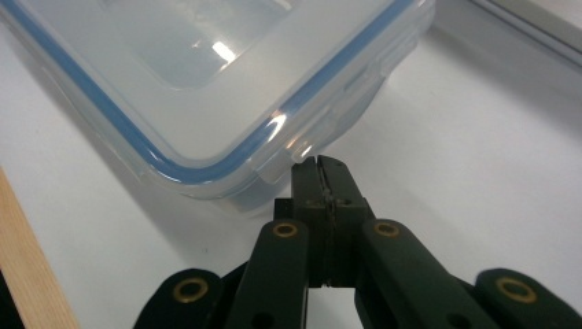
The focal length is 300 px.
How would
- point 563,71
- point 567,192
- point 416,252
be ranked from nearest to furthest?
point 416,252, point 567,192, point 563,71

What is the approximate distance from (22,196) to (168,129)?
0.268 ft

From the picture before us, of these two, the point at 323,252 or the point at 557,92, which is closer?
the point at 323,252

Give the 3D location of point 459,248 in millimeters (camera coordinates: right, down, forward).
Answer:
(75, 38, 131)

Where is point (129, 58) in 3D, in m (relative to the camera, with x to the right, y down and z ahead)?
(-0.098, -0.064, 0.180)

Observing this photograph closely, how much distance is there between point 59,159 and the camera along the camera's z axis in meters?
0.16

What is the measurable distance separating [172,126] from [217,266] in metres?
0.08

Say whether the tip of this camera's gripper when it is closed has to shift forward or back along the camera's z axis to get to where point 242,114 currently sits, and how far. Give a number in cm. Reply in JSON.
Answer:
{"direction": "forward", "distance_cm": 5.0}

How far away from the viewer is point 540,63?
6.36 inches

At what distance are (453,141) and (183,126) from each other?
141mm

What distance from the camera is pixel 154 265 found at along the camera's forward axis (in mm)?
137

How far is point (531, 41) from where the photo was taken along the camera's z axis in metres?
0.17

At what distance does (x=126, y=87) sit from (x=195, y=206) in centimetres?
8.6

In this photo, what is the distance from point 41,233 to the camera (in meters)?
0.15

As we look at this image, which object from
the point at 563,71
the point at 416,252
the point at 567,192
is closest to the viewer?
the point at 416,252

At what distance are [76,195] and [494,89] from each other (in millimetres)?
226

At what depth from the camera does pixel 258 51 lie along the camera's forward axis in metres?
0.18

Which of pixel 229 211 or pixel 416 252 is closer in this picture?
pixel 416 252

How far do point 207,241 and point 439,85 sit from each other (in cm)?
14.5

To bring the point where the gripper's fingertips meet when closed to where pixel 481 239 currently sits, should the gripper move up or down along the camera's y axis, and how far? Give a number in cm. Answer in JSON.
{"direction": "down", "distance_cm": 2.7}

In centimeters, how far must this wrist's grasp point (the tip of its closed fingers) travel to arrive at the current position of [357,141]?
5.1

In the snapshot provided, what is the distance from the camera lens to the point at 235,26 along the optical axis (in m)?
0.19

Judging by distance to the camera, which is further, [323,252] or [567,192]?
[567,192]

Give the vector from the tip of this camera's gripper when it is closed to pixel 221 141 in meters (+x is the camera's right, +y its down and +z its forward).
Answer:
(-0.045, -0.018, 0.043)

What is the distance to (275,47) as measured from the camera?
0.584 feet

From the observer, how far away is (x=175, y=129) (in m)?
0.16

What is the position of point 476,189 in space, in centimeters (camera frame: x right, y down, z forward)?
(8.8, 1.2, 14.0)
